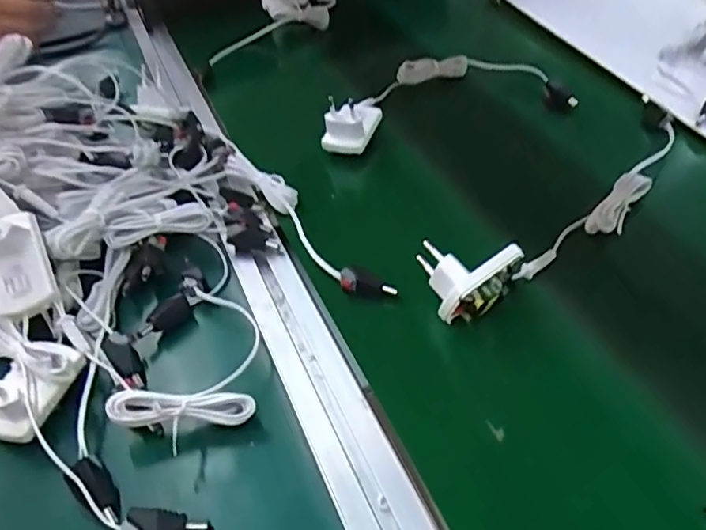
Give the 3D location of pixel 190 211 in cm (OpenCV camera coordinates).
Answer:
(-11.9, -3.9, 44.0)

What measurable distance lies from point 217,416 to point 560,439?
232 millimetres

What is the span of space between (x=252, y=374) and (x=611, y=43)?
853 mm

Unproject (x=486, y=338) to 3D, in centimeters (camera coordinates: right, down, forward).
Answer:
(8.8, 4.8, 39.5)

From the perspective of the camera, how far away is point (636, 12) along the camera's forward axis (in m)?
0.920

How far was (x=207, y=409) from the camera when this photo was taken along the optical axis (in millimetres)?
330

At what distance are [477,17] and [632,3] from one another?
287 mm

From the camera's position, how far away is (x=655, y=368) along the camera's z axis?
16.26 inches

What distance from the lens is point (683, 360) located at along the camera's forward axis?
414 mm

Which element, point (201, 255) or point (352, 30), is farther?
point (352, 30)

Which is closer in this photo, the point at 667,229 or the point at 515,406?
the point at 515,406

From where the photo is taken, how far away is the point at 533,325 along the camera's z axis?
40.2 cm

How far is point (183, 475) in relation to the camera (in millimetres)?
339

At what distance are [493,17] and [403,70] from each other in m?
0.239

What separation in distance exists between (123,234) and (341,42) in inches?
19.60

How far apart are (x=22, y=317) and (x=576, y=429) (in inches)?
14.82

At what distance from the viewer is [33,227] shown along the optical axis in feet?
1.249

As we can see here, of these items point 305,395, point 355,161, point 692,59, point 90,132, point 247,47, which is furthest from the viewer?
point 247,47

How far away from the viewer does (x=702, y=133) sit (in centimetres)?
51.2

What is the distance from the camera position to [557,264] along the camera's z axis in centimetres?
42.7

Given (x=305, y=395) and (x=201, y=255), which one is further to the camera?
(x=201, y=255)

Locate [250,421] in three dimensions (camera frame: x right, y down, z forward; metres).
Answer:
(-0.059, 0.090, 0.345)

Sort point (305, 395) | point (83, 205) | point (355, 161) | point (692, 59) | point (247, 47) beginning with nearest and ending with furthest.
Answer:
point (305, 395)
point (83, 205)
point (355, 161)
point (692, 59)
point (247, 47)
